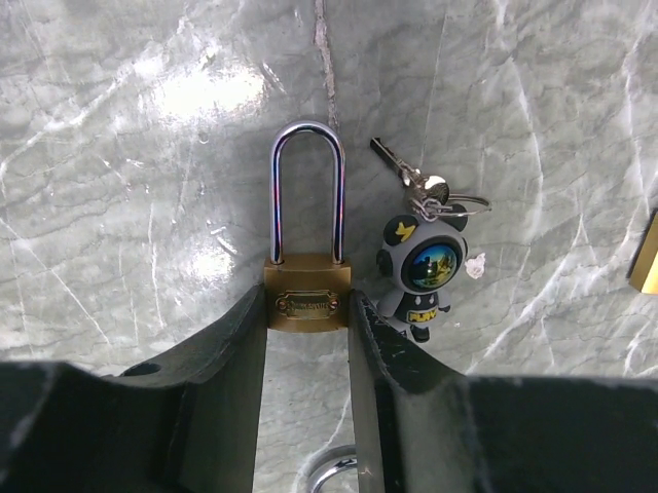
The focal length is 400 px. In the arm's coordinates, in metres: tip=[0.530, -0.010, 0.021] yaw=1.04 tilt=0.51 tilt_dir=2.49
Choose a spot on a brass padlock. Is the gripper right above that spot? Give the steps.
Brass padlock: pixel (306, 285)
Where the gripper would land: (311, 296)
Gap right in the image ≈ -0.001 m
Gap up in the image ≈ 0.008 m
Image right, in the arm's axes = (cos(yaw), sin(yaw)) = (cos(1.04), sin(1.04)) = (0.506, 0.862)
Image up, in the arm's axes = (-sin(yaw), cos(yaw)) = (-0.862, 0.506)
Move = gap right × image right + gap up × image up = -0.001 × (0.506, 0.862) + 0.008 × (-0.862, 0.506) = (-0.007, 0.003) m
Target = tip + move = (0.530, -0.010) + (-0.007, 0.003) = (0.523, -0.007) m
Length of the move = √((-0.007)² + 0.003²) = 0.008 m
Lined up (within 0.02 m)? 0.008 < 0.02, so yes
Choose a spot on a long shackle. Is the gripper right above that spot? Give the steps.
Long shackle: pixel (298, 127)
Where the gripper would land: (311, 296)
Gap right in the image ≈ -0.004 m
Gap up in the image ≈ 0.059 m
Image right, in the arm's axes = (cos(yaw), sin(yaw)) = (cos(1.04), sin(1.04)) = (0.506, 0.862)
Image up, in the arm's axes = (-sin(yaw), cos(yaw)) = (-0.862, 0.506)
Move = gap right × image right + gap up × image up = -0.004 × (0.506, 0.862) + 0.059 × (-0.862, 0.506) = (-0.053, 0.026) m
Target = tip + move = (0.530, -0.010) + (-0.053, 0.026) = (0.477, 0.016) m
Length of the move = √((-0.053)² + 0.026²) = 0.059 m
Lined up (within 0.02 m)? 0.059 ≥ 0.02, so no
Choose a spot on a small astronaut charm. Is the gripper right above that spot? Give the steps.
Small astronaut charm: pixel (422, 256)
Where the gripper would land: (311, 296)
Gap right in the image ≈ 0.034 m
Gap up in the image ≈ 0.022 m
Image right, in the arm's axes = (cos(yaw), sin(yaw)) = (cos(1.04), sin(1.04)) = (0.506, 0.862)
Image up, in the arm's axes = (-sin(yaw), cos(yaw)) = (-0.862, 0.506)
Move = gap right × image right + gap up × image up = 0.034 × (0.506, 0.862) + 0.022 × (-0.862, 0.506) = (-0.002, 0.040) m
Target = tip + move = (0.530, -0.010) + (-0.002, 0.040) = (0.528, 0.030) m
Length of the move = √((-0.002)² + 0.040²) = 0.040 m
Lined up (within 0.02 m)? 0.040 ≥ 0.02, so no
